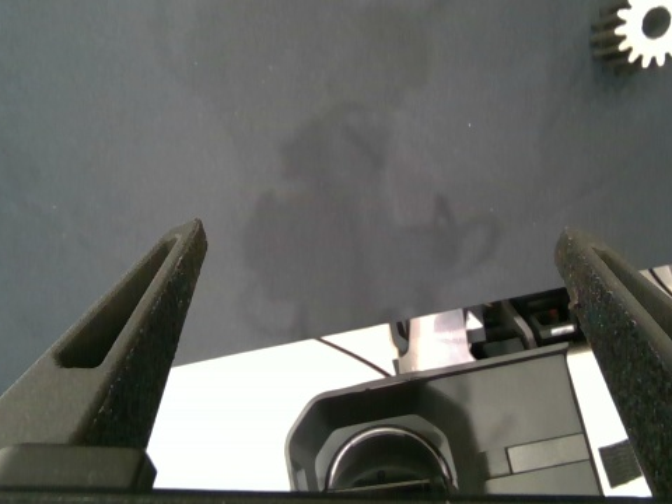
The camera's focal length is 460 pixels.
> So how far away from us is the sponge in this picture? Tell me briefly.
This photo doesn't show any sponge.
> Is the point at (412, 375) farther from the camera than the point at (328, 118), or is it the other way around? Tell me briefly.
The point at (412, 375) is the more distant one.
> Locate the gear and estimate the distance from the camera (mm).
(647, 28), 240mm
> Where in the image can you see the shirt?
I can't find the shirt in this picture.
